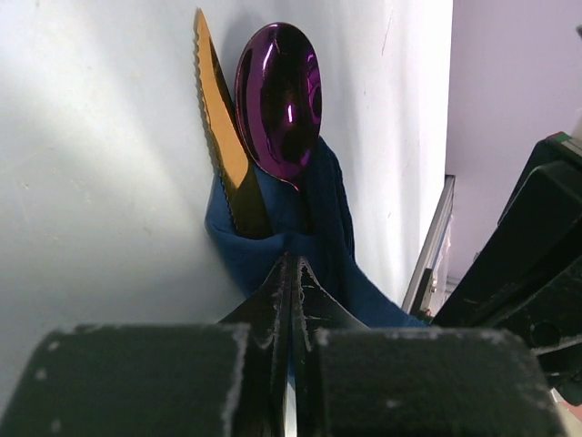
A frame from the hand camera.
true distance the napkin located at (x=314, y=228) to the gold serrated utensil located at (x=223, y=147): 6 centimeters
the purple spoon located at (x=279, y=96) distance to camera: 12 centimeters
the gold serrated utensil located at (x=223, y=147) observed depth: 11 centimeters
nearest pick (the spot at pixel (x=554, y=294), the napkin located at (x=314, y=228)): the spot at pixel (x=554, y=294)
